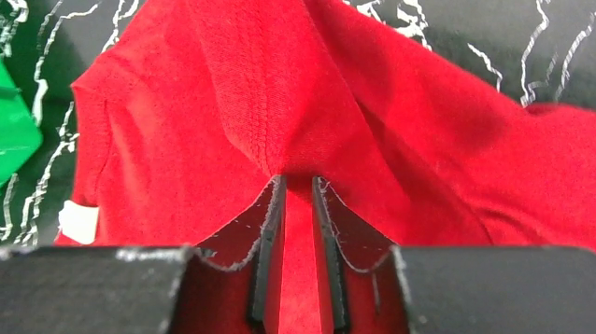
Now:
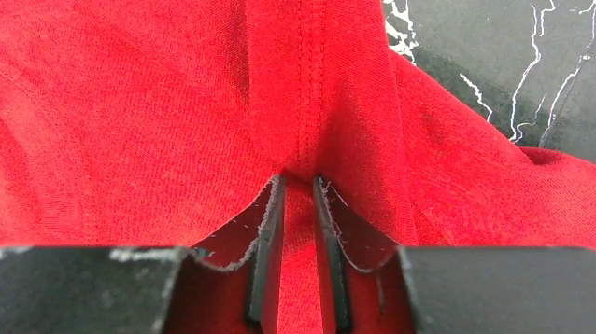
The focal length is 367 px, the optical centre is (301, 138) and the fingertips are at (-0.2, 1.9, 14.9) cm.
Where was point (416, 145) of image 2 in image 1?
[425, 117]
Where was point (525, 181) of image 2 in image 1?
[528, 138]
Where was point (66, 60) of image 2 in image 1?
[166, 66]
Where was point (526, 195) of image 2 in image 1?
[530, 150]
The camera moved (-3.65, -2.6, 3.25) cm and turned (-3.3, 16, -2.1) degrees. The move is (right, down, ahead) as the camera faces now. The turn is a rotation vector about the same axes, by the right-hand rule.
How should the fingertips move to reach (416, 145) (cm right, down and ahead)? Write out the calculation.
Match in image 1: (425, 117)
Lens distortion: small
With the camera's turn undone = (425, 117) rotated by (3.3, -16, 2.1) degrees = (319, 100)
Disparity in x = 319 - 416 = -97 px
Pixels from centre = 319 - 301 = 18 px
Depth = (focal length * move right - pixels from centre * move ahead) / disparity = (367 * (-3.65) - 18 * 3.25) / (-97) = (-1339.55 - 58.5) / (-97) = -1398.05 / (-97) = 14.4 cm
Right of the camera = (x - centre x) * depth / focal length = (416 - 301) * 14.4 / 367 = 4.5 cm
Down from the camera = (y - centre y) * depth / focal length = (145 - 138) * 14.4 / 367 = 0.3 cm
From the fingertips = (right, down, depth) - fingertips = (4.5, 0.3, 14.4) - (-0.2, 1.9, 14.9) = (4.7, -1.6, -0.5) cm
Between the fingers? maybe
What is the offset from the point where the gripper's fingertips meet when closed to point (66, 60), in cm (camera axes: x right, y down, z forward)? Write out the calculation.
Match in image 1: (166, 66)
Lens distortion: small
With the camera's turn undone = (166, 66) rotated by (3.3, -16, 2.1) degrees = (33, 22)
Disparity in y = 22 - 60 = -38 px
Pixels from centre = 22 - 138 = -116 px
Depth = (focal length * move down - pixels from centre * move ahead) / disparity = (367 * (-2.6) - (-116) * 3.25) / (-38) = (-954.2 - (-377)) / (-38) = -577.2 / (-38) = 15.2 cm
Right of the camera: about -9.9 cm
Down from the camera: about -3.3 cm
From the fingertips = (right, down, depth) - fingertips = (-9.9, -3.3, 15.2) - (-0.2, 1.9, 14.9) = (-9.7, -5.2, 0.3) cm
Between the fingers? no
